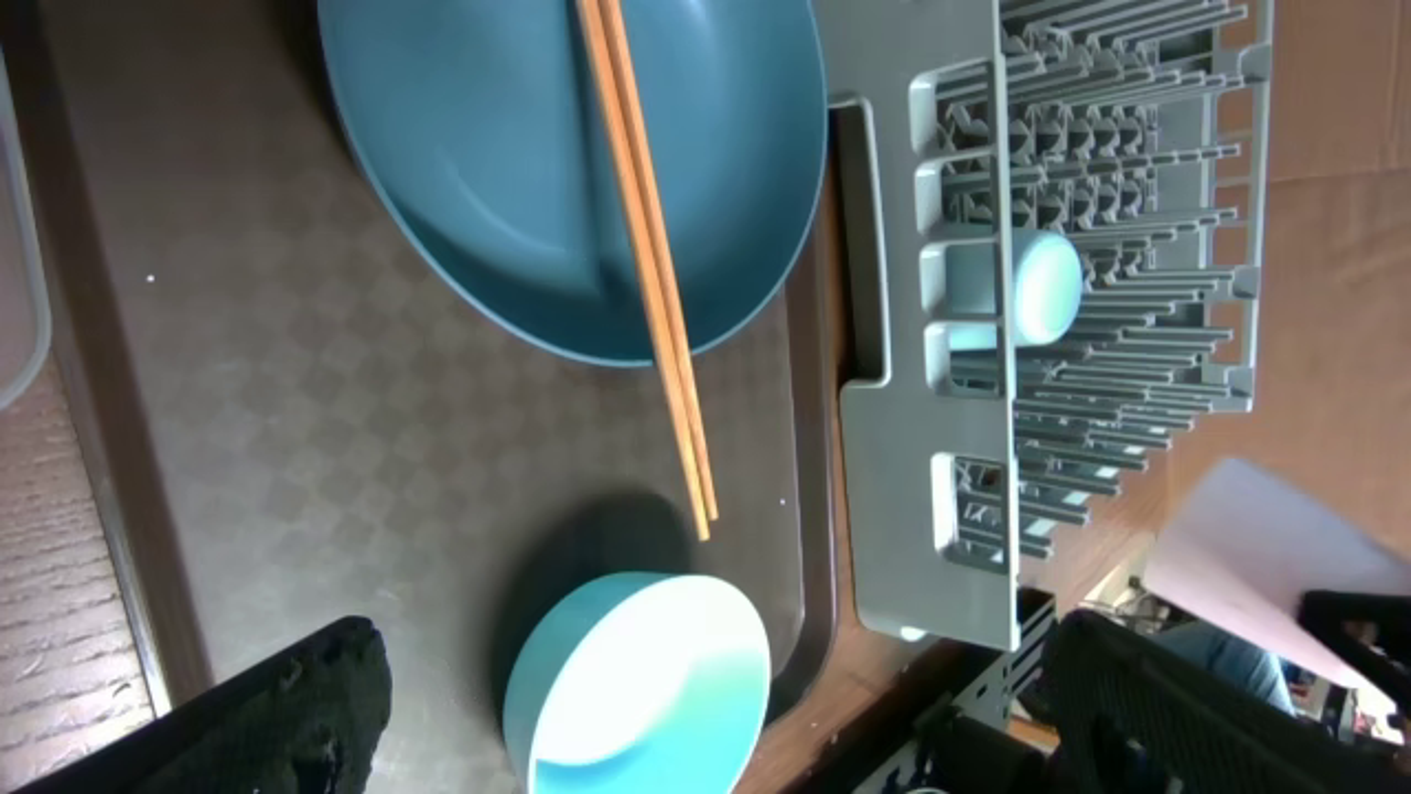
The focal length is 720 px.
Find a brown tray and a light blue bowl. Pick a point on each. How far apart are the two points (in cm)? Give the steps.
Brown tray: pixel (360, 462), depth ≈ 24.3 cm
Light blue bowl: pixel (457, 73), depth ≈ 25.1 cm
Offset across the image ≈ 13.9 cm
Depth offset = 25.1 − 24.3 = 0.8 cm
Straight-line distance = √(offset across the image² + depth offset²) = √(13.9² + 0.8²) = 13.9 cm
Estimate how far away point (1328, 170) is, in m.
0.680
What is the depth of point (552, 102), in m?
0.276
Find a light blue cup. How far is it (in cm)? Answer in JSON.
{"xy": [640, 680], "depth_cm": 33.3}
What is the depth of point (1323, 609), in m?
0.283
